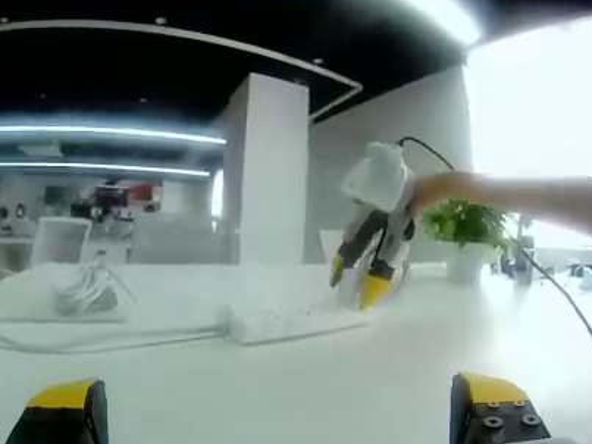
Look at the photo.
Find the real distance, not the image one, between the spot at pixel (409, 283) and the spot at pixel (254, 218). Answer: 234.0 cm
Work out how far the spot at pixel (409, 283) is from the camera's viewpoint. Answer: 86.9 cm
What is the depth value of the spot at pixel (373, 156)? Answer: 36.7 cm
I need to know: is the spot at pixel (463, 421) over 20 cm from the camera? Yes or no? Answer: No
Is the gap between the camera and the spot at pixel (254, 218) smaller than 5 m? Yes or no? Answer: Yes
